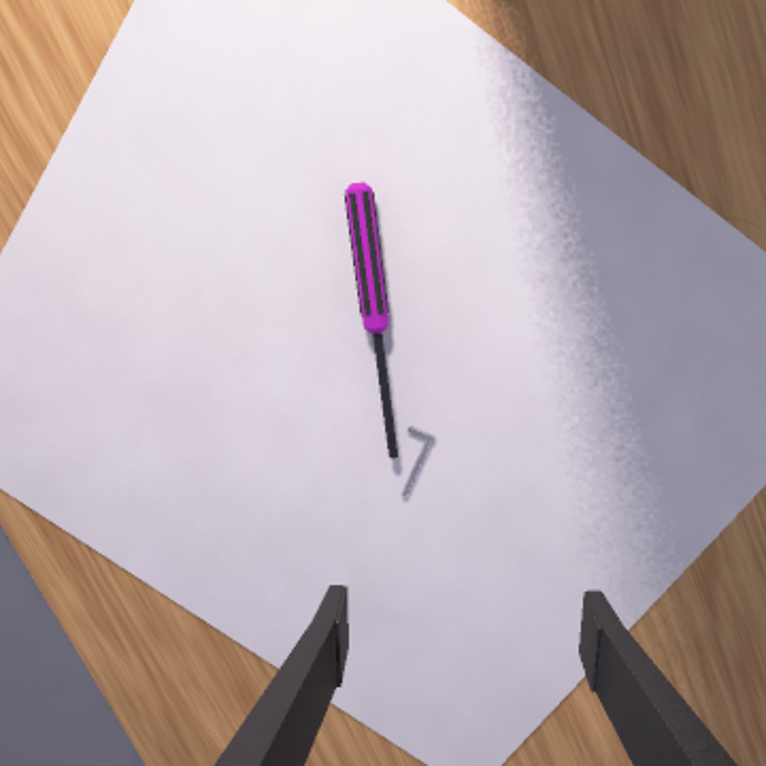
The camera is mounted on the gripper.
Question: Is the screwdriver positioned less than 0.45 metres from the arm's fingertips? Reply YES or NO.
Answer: YES

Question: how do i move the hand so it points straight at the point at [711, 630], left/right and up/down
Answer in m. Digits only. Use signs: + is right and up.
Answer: [0.16, -0.13]

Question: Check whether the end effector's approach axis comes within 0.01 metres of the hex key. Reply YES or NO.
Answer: NO

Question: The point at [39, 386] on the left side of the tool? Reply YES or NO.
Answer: YES

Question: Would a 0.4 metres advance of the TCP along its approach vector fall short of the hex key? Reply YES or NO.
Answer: NO

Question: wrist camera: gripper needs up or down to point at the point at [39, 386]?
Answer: up

